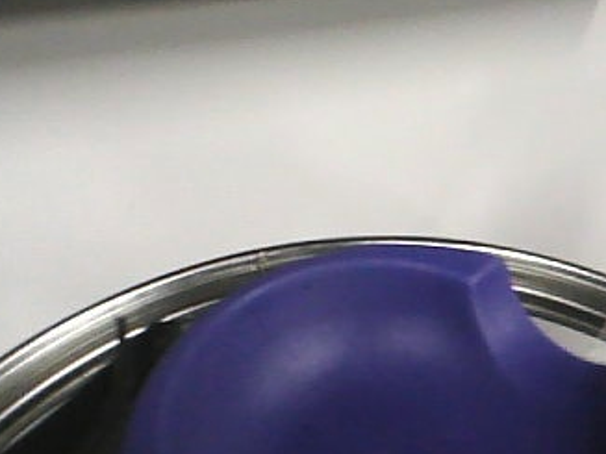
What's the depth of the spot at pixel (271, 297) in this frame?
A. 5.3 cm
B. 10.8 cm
B.

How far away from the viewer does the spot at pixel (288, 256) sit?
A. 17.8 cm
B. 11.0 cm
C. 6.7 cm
A.

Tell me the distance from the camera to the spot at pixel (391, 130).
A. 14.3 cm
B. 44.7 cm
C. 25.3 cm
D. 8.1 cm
B.

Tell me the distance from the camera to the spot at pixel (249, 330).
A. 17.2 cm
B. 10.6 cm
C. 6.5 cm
B.

